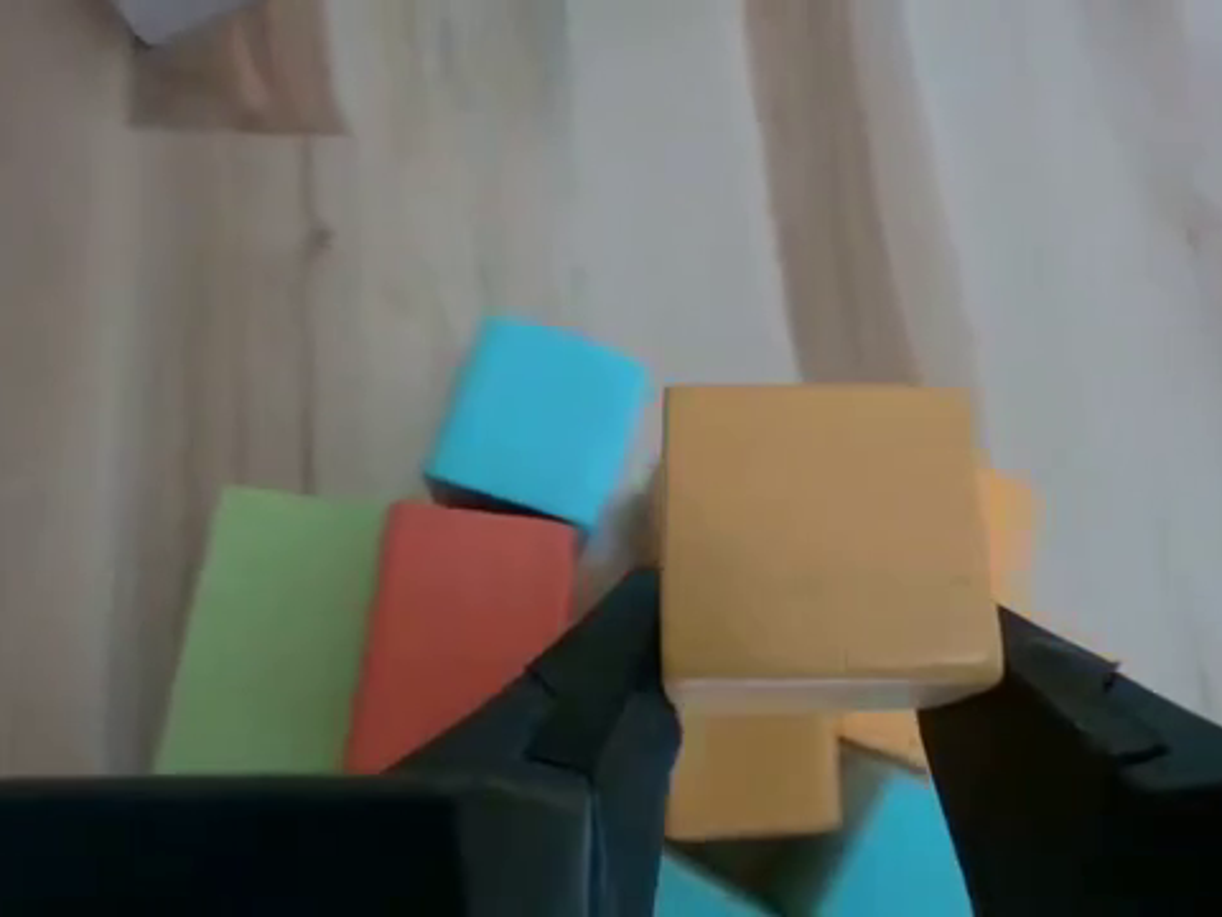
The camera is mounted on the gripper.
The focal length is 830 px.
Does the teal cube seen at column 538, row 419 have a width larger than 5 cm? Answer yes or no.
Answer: no
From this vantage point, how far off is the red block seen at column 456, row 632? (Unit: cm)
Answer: 12.5 cm
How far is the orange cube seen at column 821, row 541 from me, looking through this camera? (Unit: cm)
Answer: 8.0 cm
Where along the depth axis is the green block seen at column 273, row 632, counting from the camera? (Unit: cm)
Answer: 13.6 cm
